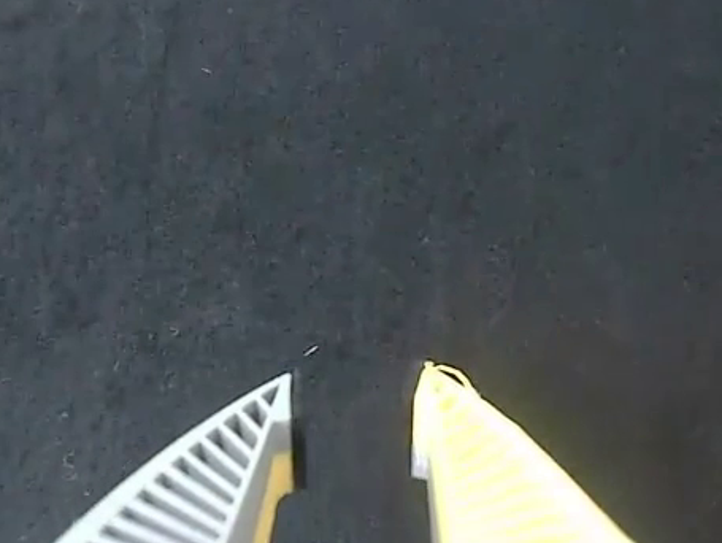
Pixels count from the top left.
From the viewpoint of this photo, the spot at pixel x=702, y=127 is 0.199 meters away.
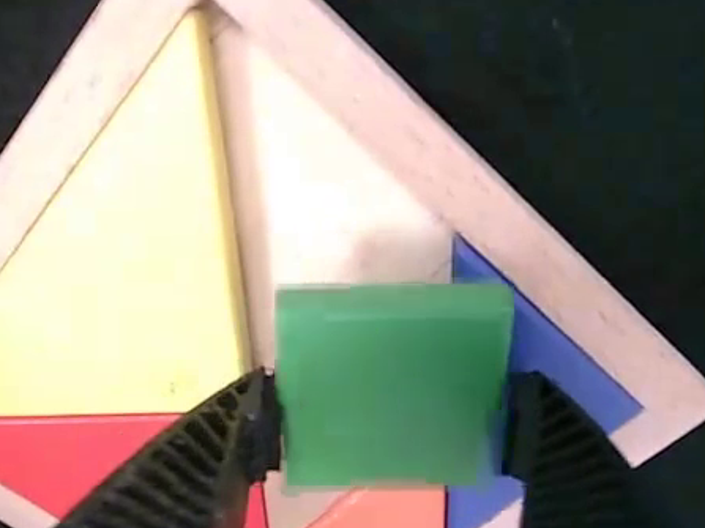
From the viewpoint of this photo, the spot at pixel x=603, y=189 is 0.122 meters away.
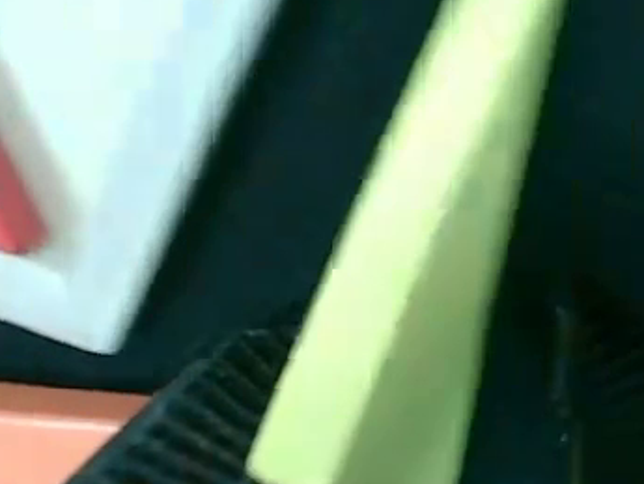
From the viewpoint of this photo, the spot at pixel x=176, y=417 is 0.102 meters away.
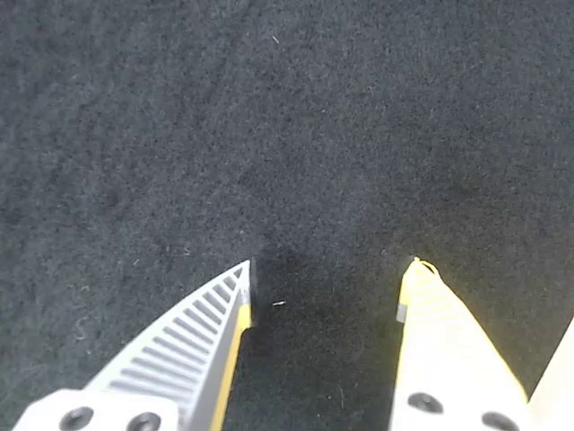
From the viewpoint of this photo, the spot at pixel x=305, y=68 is 0.151 meters away.
